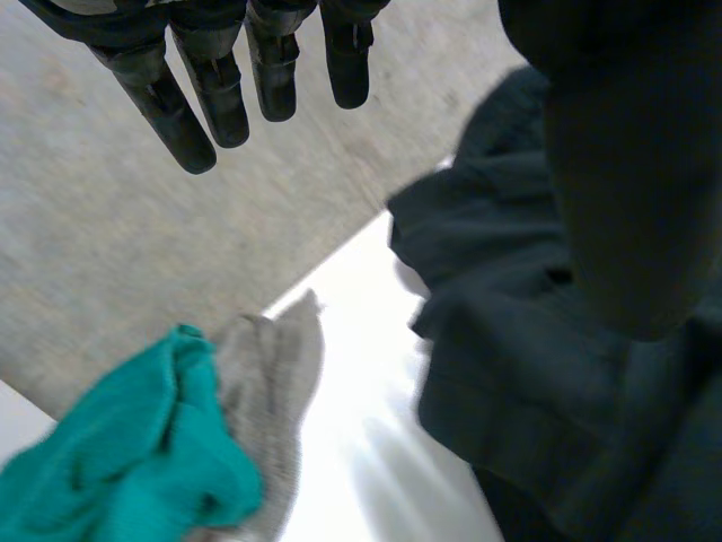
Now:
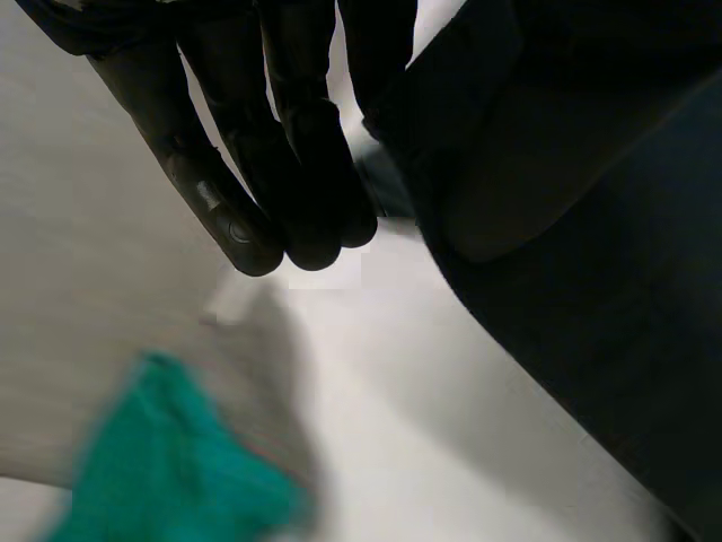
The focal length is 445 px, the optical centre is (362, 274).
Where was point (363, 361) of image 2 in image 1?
[373, 390]
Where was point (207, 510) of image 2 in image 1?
[169, 474]
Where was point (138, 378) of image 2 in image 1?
[162, 339]
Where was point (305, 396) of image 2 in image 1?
[305, 407]
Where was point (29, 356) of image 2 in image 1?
[84, 294]
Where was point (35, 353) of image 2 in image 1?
[89, 294]
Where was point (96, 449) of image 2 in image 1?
[100, 388]
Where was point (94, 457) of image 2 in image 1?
[95, 394]
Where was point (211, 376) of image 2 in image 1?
[226, 356]
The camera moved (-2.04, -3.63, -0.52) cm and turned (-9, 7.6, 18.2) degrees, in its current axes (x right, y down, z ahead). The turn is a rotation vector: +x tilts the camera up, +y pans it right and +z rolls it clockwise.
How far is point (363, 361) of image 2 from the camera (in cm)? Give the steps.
In image 1: (373, 390)
Lens distortion: small
With the camera's turn undone = (373, 390) rotated by (9, -7.6, -18.2) degrees = (339, 319)
Parallax in y = 319 - 361 = -42 px
Pixels from centre = 319 - 274 = 45 px
Depth = (focal length * move down - pixels from centre * move ahead) / parallax = (445 * (-3.63) - 45 * (-0.52)) / (-42) = (-1615.35 - (-23.4)) / (-42) = -1591.95 / (-42) = 37.9 cm
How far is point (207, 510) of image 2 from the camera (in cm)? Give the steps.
In image 1: (169, 474)
Lens distortion: small
With the camera's turn undone = (169, 474) rotated by (9, -7.6, -18.2) degrees = (174, 462)
Parallax in y = 462 - 510 = -48 px
Pixels from centre = 462 - 274 = 188 px
Depth = (focal length * move down - pixels from centre * move ahead) / parallax = (445 * (-3.63) - 188 * (-0.52)) / (-48) = (-1615.35 - (-97.76)) / (-48) = -1517.59 / (-48) = 31.6 cm
